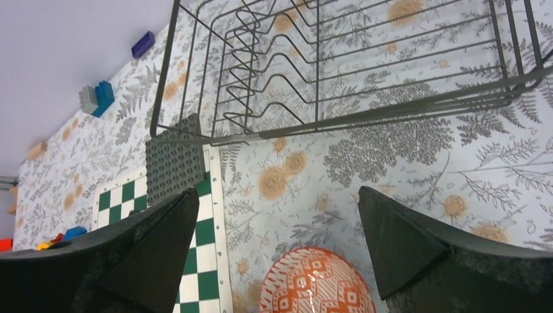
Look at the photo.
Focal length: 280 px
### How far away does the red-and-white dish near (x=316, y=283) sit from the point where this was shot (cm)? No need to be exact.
It's 25 centimetres away.

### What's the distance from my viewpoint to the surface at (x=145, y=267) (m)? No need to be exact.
It's about 0.09 metres away.

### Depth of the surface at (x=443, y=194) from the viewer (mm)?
Looks like 285 millimetres.

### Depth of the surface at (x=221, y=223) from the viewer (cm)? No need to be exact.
Maybe 41 centimetres.

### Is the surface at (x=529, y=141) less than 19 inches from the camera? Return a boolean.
true

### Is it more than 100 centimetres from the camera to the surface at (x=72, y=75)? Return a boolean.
false

